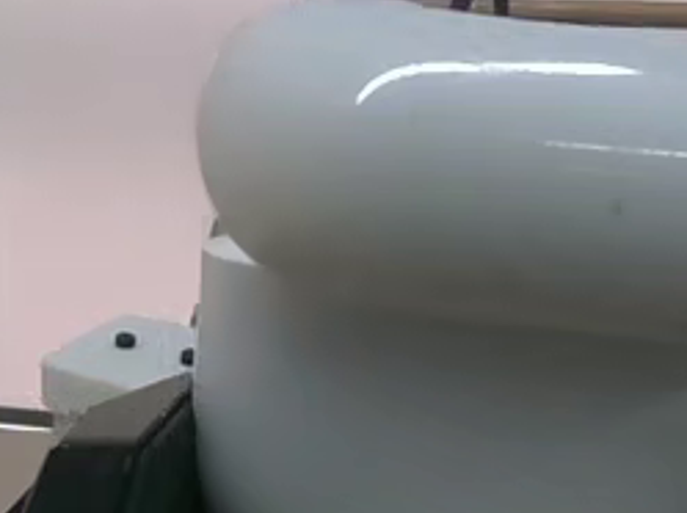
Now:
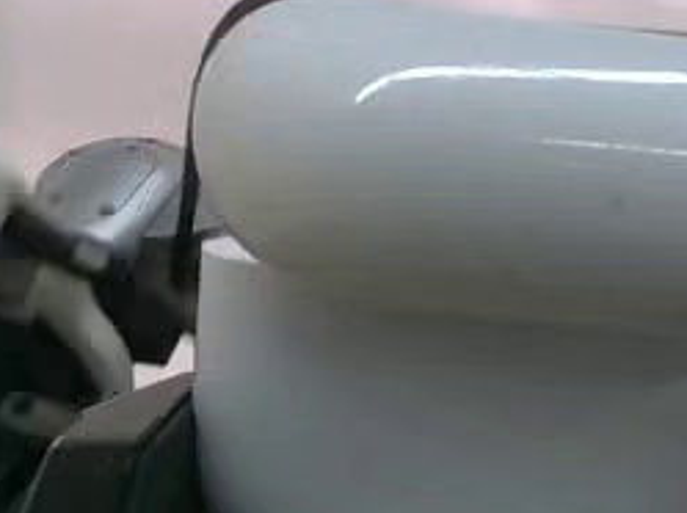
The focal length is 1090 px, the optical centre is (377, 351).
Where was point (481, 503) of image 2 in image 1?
moved
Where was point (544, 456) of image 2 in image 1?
moved
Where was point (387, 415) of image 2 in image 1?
moved
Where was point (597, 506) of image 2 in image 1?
moved
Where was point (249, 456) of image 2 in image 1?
moved
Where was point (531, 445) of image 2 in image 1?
moved
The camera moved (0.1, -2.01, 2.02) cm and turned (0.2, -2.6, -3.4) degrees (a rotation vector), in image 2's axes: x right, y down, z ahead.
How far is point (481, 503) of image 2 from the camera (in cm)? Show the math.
Same point in image 1: it moved, so can't triangulate
Depth ≈ 9.2 cm
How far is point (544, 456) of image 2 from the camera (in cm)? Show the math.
Same point in image 1: it moved, so can't triangulate
Depth ≈ 9.1 cm
